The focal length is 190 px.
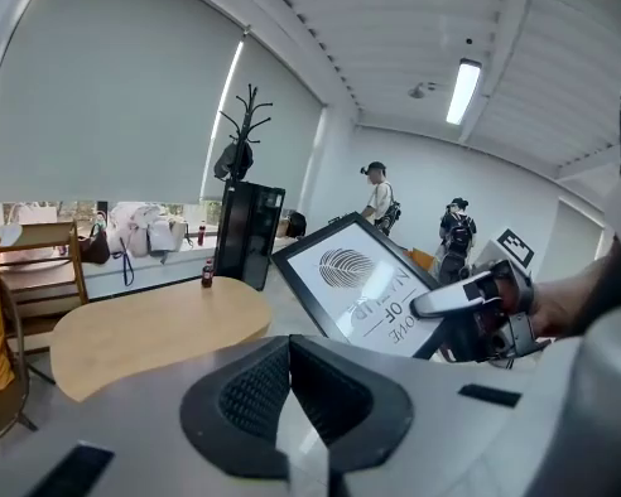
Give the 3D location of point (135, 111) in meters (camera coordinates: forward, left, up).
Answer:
(0.795, 1.173, 0.945)

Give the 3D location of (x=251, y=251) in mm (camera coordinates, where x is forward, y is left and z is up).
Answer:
(1581, 502, -30)

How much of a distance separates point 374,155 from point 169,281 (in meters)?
3.789

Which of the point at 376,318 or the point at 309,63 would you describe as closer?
the point at 376,318

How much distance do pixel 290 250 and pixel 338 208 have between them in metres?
3.601

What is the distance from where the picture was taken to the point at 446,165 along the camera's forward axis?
2.943 meters

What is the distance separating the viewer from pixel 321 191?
10.211 feet

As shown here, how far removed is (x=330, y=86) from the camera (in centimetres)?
223.5

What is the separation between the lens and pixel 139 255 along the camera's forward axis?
1.045m

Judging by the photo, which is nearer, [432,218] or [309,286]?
[309,286]

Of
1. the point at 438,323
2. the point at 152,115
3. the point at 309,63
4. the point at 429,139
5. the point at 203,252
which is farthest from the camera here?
the point at 429,139

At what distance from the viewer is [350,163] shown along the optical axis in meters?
3.557

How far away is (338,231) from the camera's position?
0.835 feet

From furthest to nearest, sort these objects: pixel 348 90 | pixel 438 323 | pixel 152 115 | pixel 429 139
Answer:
pixel 429 139 > pixel 348 90 > pixel 152 115 > pixel 438 323

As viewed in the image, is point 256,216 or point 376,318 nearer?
point 376,318

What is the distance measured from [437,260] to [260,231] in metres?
2.317

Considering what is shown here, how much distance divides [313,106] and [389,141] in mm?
1667

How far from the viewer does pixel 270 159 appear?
83.61 inches

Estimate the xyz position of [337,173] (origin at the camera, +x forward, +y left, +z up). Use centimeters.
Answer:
(341.4, -52.7, 139.5)

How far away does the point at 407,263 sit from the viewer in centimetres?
23.4

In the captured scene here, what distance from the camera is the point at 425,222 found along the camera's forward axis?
321.1cm

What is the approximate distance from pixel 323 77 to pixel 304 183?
1589mm

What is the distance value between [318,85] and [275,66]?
807mm
